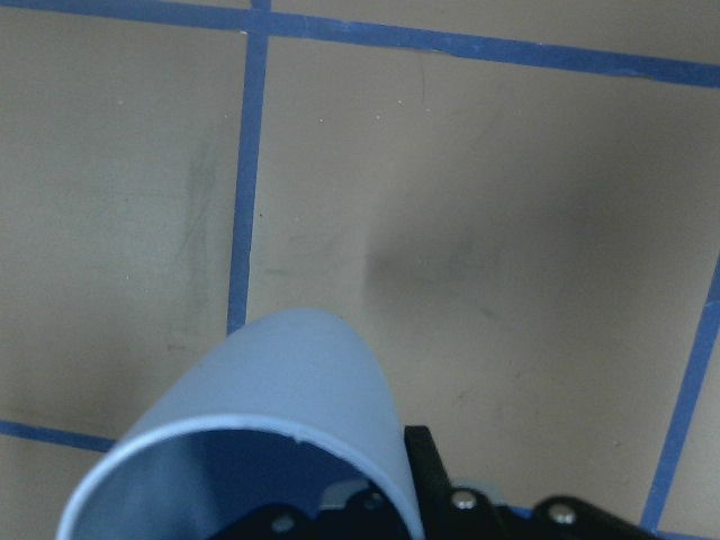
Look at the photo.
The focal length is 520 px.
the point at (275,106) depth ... 24.9 centimeters
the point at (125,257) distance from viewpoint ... 27.5 centimeters
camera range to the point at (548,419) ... 27.5 centimeters
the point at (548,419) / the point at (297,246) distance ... 15.9 centimeters
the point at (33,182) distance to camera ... 27.0 centimeters
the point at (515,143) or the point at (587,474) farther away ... the point at (587,474)
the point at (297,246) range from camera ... 26.5 centimeters
